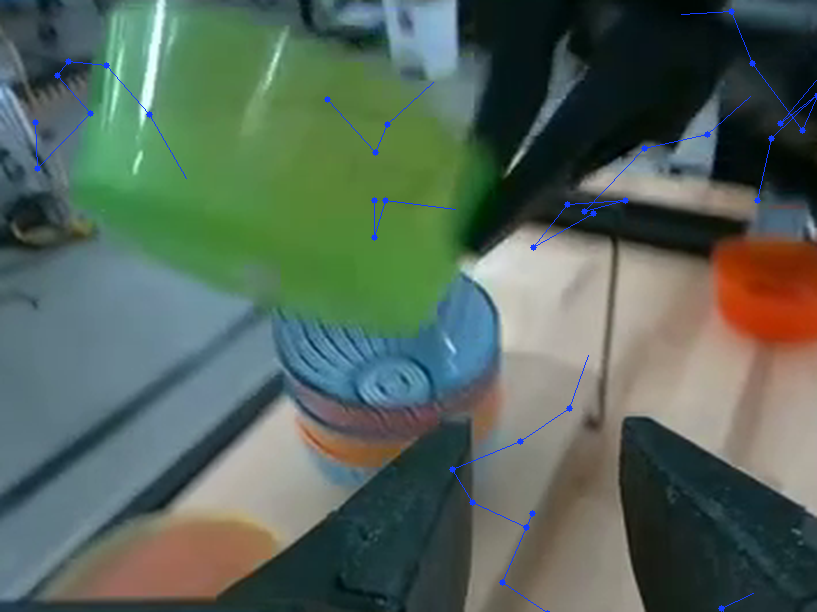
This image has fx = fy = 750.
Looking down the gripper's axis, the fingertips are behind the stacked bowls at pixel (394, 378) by 0.242 meters.
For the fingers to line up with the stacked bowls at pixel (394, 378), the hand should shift 0.054 meters to the left.
